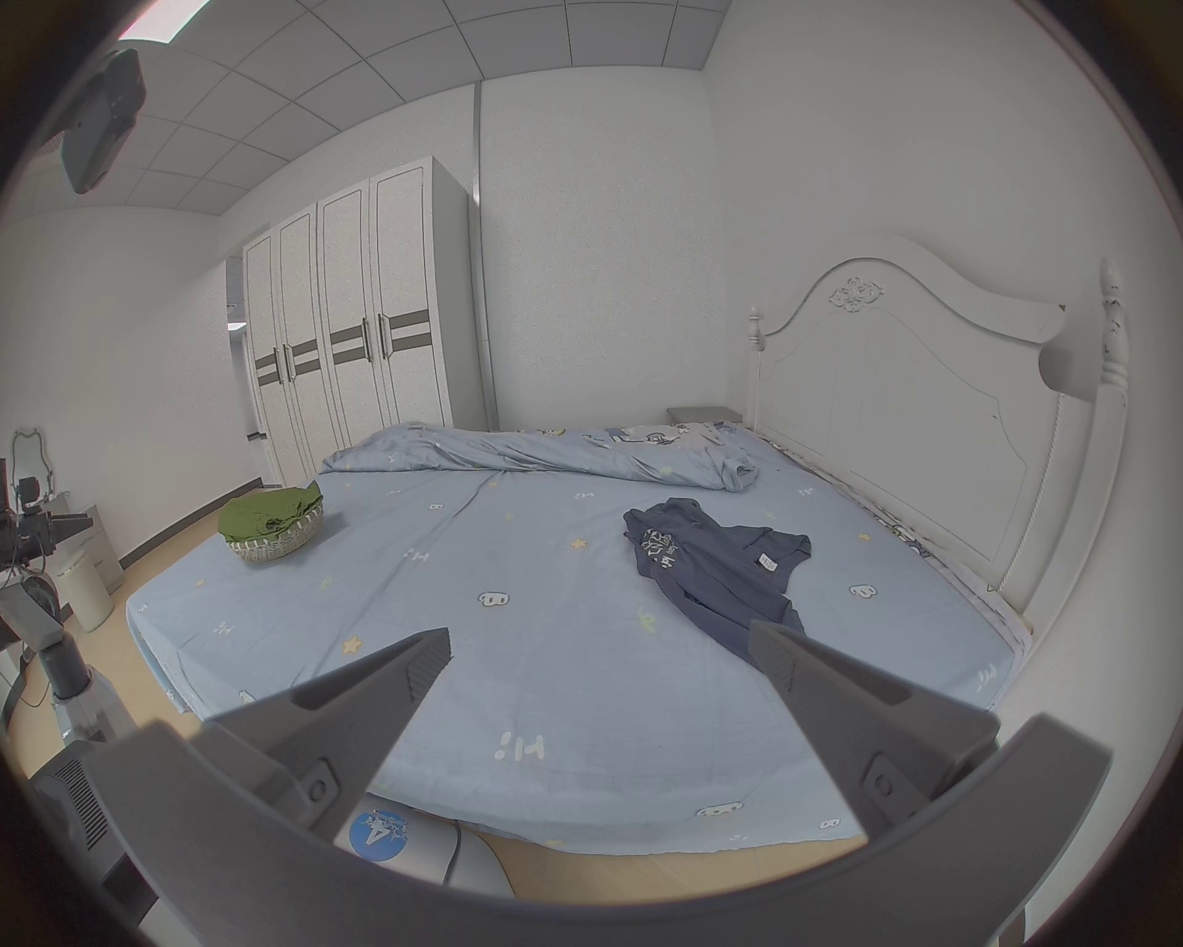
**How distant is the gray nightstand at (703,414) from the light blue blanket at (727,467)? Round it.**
The 3D distance between the light blue blanket at (727,467) and the gray nightstand at (703,414) comes to 104 centimetres.

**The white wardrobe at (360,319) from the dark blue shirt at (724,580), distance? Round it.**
Between the white wardrobe at (360,319) and the dark blue shirt at (724,580), the distance is 202 centimetres.

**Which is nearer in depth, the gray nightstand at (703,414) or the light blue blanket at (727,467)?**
Between the light blue blanket at (727,467) and the gray nightstand at (703,414), the nearer to the camera turns out to be the light blue blanket.

